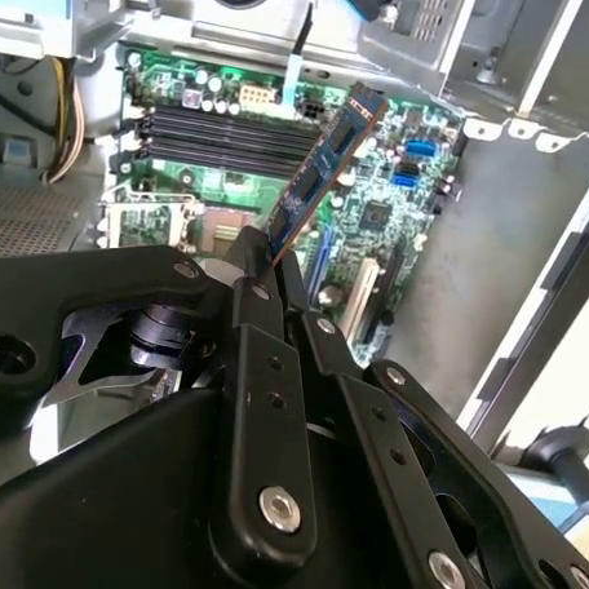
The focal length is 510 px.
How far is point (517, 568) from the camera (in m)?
0.078
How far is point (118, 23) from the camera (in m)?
0.267
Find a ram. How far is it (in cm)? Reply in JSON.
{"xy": [327, 163], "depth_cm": 13.2}
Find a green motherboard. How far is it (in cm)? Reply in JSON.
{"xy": [398, 216], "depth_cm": 39.4}
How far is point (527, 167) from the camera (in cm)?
30.4
